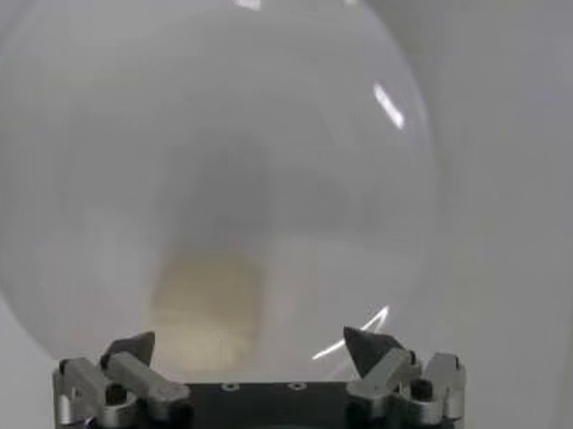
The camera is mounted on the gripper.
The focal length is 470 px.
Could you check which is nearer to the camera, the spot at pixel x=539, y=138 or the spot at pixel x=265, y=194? the spot at pixel x=265, y=194
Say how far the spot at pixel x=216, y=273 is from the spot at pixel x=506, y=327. 27.3 cm
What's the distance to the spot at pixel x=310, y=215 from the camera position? 35.0 cm
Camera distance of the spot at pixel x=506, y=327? 43.3 cm
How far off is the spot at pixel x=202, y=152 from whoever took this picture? 31.7 cm
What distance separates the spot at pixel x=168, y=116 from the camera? 30.6 cm
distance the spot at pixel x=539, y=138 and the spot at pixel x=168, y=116 31.6 cm
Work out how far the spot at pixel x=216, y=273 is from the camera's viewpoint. 32.8 cm
